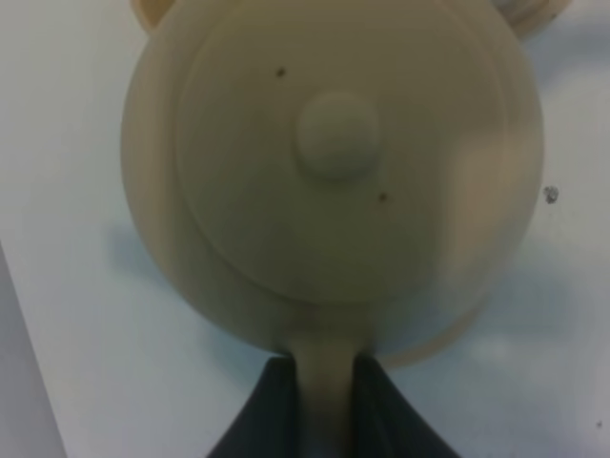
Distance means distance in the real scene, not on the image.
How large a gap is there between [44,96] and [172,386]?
0.174 m

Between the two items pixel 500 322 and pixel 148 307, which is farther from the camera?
pixel 148 307

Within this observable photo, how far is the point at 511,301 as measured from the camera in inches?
8.31

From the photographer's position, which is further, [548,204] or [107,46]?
[107,46]

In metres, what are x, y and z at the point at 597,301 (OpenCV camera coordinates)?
(0.098, 0.025, 0.196)

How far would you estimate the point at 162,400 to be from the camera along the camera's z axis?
333 millimetres

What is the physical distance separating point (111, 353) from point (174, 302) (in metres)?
0.071

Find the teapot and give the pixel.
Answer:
[335,134]

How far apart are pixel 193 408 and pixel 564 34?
254 millimetres

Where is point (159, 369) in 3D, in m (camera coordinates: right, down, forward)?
(-0.081, 0.081, 0.328)

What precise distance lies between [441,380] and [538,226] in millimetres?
76

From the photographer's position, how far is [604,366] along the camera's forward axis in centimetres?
20.1

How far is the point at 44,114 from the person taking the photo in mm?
324

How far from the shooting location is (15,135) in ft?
1.126

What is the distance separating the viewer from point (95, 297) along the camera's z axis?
13.47 inches

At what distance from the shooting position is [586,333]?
0.660 feet

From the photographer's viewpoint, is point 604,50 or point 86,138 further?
point 86,138

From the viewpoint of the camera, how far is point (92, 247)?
0.331m
